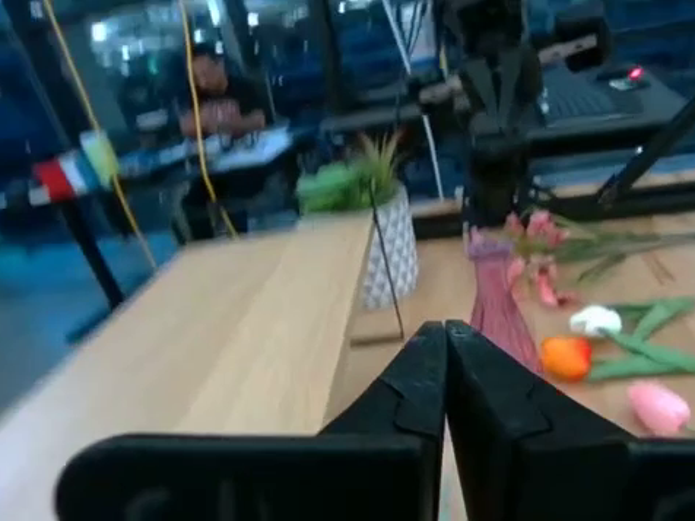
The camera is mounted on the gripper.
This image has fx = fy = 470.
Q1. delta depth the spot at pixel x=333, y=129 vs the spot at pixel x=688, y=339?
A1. About 69.4 centimeters.

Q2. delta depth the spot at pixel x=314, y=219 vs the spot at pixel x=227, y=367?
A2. About 30.9 centimeters.

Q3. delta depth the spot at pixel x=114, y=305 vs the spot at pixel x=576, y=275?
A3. About 264.3 centimeters.

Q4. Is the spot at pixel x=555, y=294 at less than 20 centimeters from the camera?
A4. Nope.

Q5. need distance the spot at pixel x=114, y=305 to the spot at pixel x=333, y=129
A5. About 262.2 centimeters.

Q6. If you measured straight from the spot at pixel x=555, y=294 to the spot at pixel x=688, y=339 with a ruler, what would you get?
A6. About 14.2 centimeters.

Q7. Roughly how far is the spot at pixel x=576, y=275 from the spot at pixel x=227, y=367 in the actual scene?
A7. About 44.2 centimeters.

